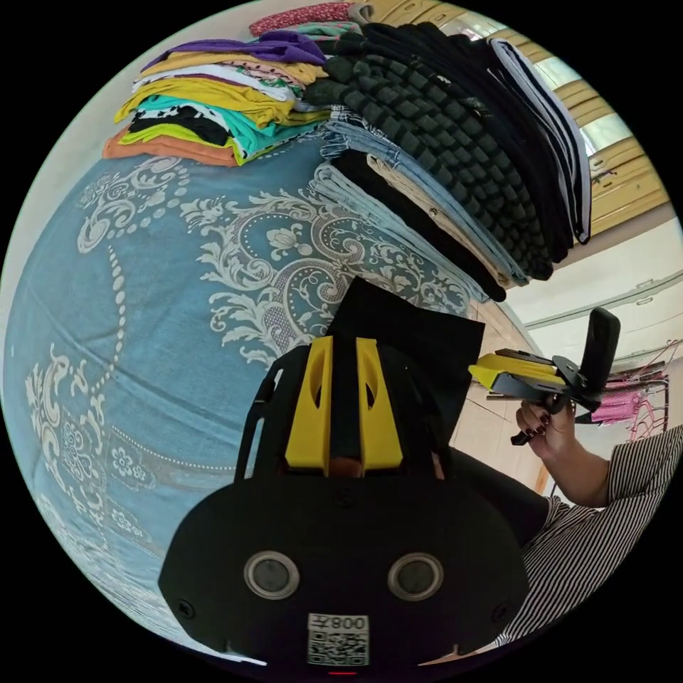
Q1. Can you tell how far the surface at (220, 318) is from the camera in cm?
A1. about 18.0 cm

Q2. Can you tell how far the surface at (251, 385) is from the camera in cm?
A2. about 18.3 cm

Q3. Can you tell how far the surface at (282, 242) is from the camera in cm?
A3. about 21.5 cm

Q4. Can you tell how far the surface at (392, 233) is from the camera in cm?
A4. about 27.9 cm

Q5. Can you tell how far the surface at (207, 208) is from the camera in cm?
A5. about 18.5 cm

